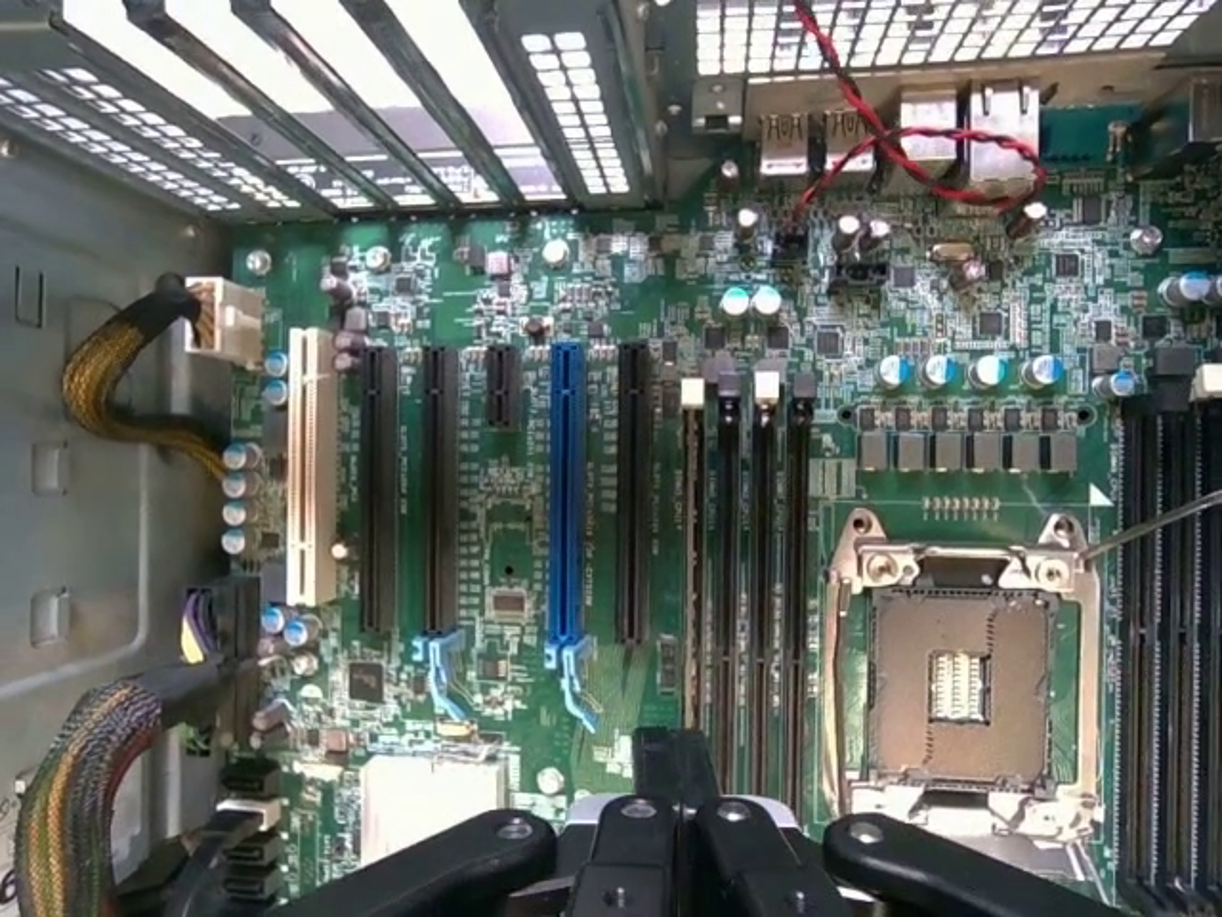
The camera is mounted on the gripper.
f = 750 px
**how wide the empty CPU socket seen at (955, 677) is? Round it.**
0.05 meters

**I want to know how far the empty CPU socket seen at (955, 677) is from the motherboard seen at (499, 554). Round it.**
0.14 meters

